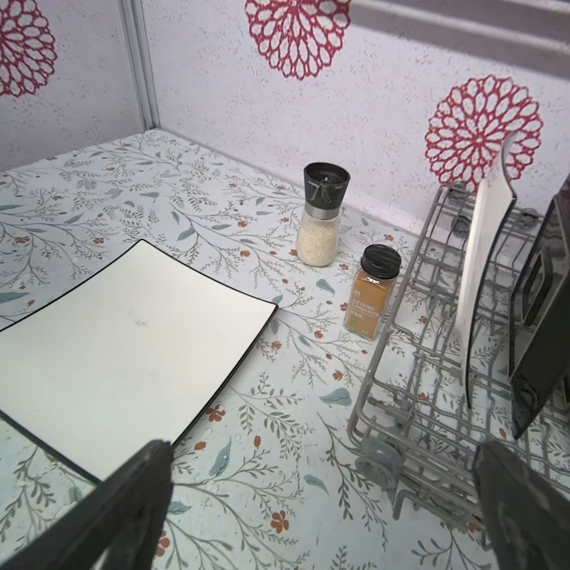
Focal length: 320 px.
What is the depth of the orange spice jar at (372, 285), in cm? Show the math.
Real span ~ 10.7 cm
Edges: (355, 332), (387, 246)
Span in the image = sqrt((387 - 355)**2 + (332 - 246)**2) = 92 px
Distance from the camera = focal length * real span / span in the image = 320 * 10.7 / 92 = 37.2 cm
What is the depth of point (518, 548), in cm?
7.9
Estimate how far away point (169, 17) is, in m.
0.657
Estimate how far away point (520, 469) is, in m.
0.079
